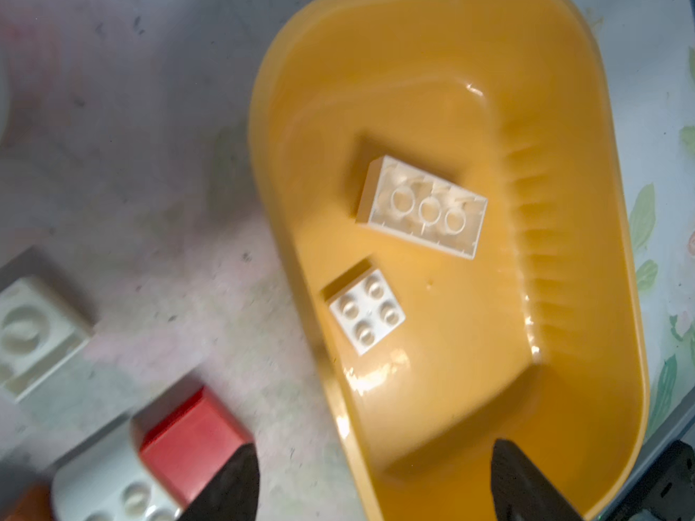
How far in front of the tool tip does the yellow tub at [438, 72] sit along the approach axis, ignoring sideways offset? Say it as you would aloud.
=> fifteen centimetres
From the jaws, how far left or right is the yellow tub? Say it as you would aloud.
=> four centimetres to the right
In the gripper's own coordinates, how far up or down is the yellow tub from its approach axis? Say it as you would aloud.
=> eight centimetres up
